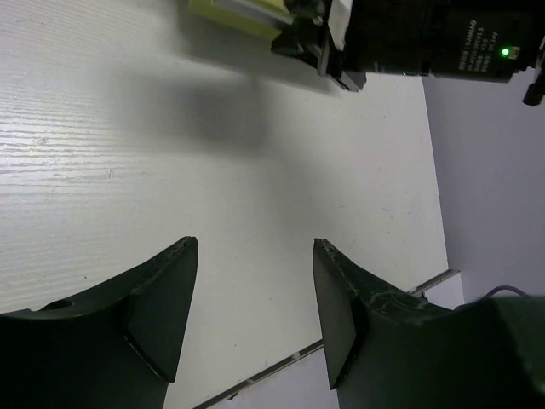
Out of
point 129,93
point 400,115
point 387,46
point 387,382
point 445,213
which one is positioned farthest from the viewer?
point 445,213

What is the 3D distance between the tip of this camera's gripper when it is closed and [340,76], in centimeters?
15.3

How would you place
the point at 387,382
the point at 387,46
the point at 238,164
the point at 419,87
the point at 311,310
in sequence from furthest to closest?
1. the point at 419,87
2. the point at 311,310
3. the point at 238,164
4. the point at 387,46
5. the point at 387,382

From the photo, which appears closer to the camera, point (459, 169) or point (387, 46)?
point (387, 46)

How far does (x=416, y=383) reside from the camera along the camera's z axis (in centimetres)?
5.4

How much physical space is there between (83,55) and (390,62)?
0.228 metres

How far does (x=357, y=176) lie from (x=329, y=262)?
15.58 inches

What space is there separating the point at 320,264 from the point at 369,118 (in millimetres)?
454

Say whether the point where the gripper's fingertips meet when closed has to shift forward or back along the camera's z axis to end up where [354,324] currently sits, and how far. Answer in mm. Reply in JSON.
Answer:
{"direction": "back", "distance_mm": 71}

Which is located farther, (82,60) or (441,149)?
(441,149)

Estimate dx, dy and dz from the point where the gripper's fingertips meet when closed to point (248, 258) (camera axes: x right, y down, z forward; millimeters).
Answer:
(-13, 35, 189)

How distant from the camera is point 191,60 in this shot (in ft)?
1.034

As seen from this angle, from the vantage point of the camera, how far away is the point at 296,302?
0.379m

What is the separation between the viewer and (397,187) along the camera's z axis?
22.28 inches

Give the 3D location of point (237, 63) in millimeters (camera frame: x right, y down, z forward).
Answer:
(-31, -153, 353)

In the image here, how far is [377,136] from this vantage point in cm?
53.9

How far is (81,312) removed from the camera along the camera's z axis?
66mm

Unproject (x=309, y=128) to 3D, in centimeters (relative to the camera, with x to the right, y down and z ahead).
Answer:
(5.5, -10.1, 42.4)

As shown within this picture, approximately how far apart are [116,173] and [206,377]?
0.629 feet

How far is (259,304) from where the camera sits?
1.123 feet

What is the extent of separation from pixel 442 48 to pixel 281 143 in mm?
198

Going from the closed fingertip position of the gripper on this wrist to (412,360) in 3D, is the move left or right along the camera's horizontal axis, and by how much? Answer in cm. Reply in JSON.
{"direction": "right", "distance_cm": 2.9}

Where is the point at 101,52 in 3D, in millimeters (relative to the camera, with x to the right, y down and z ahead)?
(-129, -122, 260)

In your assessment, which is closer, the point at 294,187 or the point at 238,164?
the point at 238,164

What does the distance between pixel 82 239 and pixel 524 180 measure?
0.733 m

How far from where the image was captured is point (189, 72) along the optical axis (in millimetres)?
312

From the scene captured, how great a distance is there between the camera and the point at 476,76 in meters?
0.219
